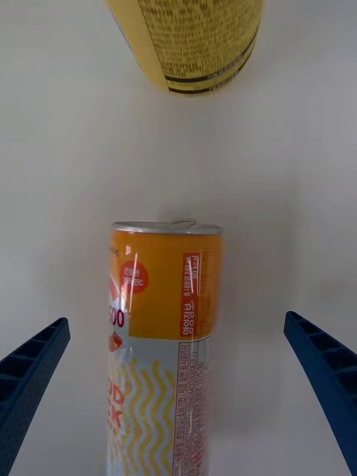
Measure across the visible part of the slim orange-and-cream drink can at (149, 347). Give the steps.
True size: about 4.4 cm
Endpoints: (109, 347), (208, 349)
Size in the image = sqrt((208 - 109)^2 + (349 - 347)^2) = 99 px
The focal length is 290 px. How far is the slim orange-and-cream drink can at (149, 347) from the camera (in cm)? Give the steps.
Distance = focal length * true size / size in the image = 290 * 4.4 / 99 = 12.9 cm
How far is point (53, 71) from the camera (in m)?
0.165
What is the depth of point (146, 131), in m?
0.162
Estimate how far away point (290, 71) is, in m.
0.150
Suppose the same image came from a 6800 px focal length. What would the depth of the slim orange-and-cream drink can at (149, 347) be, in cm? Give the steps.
Distance = focal length * true size / size in the image = 6800 * 4.4 / 99 = 302.2 cm
